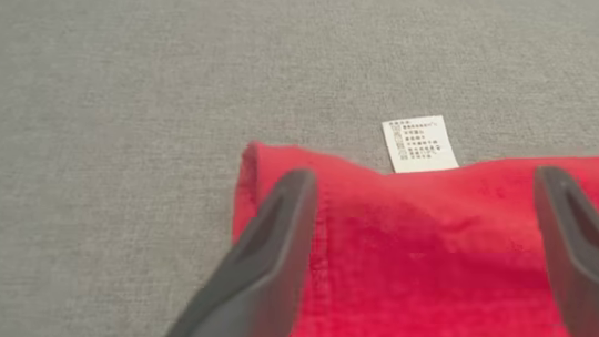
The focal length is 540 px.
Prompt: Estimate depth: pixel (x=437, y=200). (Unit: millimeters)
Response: 162 mm

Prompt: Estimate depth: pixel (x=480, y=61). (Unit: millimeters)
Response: 253 mm

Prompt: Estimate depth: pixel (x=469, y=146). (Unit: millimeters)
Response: 211 mm

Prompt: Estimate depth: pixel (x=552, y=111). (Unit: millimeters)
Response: 227 mm

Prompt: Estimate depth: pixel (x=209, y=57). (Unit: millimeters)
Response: 256 mm

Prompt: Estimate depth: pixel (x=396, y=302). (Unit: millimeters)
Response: 162 mm

